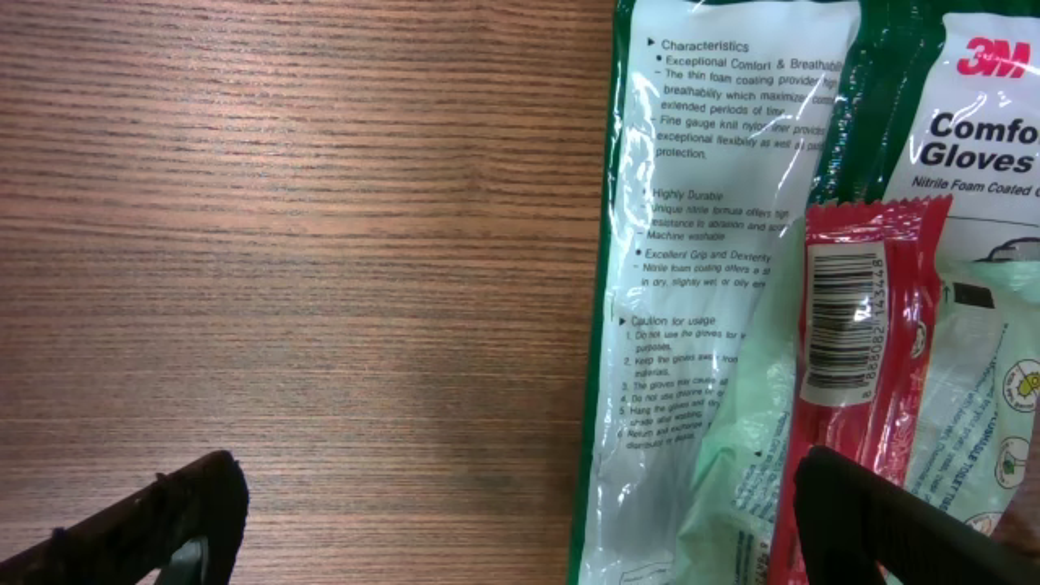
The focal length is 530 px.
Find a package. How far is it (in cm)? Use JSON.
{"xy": [723, 86], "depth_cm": 12.4}
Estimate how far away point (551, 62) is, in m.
0.13
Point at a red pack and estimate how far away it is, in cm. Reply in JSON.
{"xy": [871, 278], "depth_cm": 9.8}
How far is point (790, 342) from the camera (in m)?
0.12
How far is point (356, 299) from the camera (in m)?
0.15
